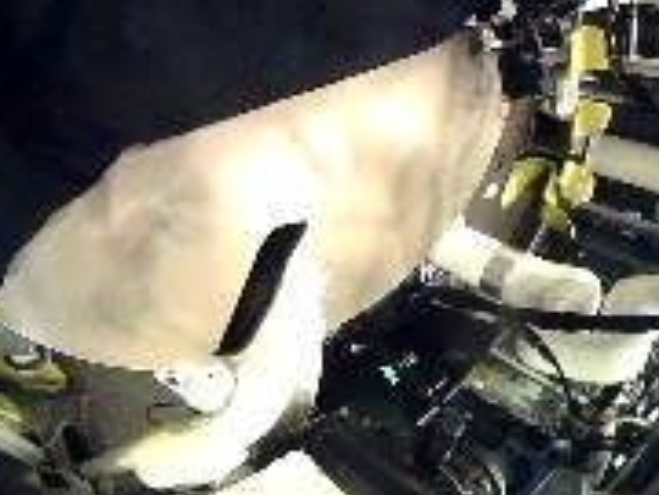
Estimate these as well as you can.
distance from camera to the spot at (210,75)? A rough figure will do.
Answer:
About 0.13 meters.
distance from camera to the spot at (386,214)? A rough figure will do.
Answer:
About 0.32 meters.
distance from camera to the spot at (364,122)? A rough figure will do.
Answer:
About 0.24 meters.
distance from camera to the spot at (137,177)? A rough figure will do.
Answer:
About 0.16 meters.
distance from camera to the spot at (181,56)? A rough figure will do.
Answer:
About 0.11 meters.
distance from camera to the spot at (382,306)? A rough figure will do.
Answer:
About 0.55 meters.
